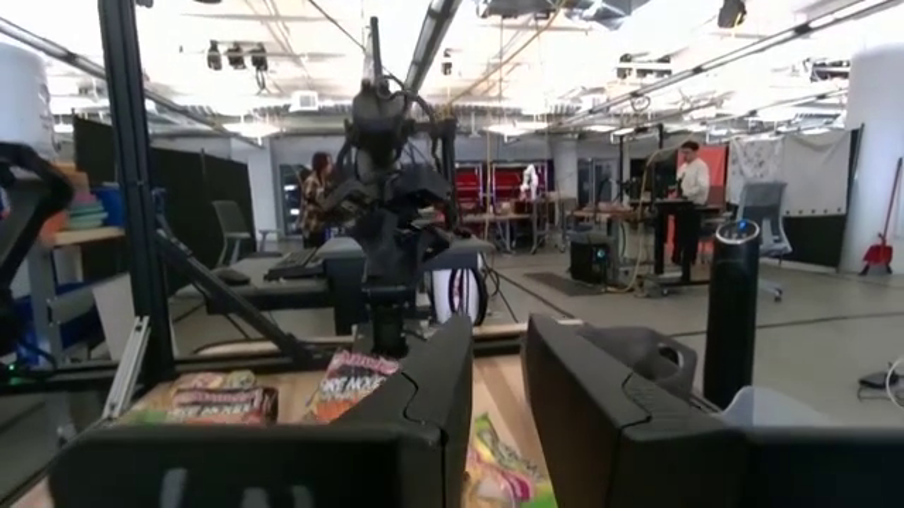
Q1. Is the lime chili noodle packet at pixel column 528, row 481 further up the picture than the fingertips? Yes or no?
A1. No.

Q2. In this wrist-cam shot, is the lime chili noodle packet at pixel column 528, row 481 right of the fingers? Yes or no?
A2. yes

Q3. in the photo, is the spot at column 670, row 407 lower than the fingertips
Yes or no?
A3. Yes.

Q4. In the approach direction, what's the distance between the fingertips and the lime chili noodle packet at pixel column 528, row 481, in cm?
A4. 22.3 cm ahead.

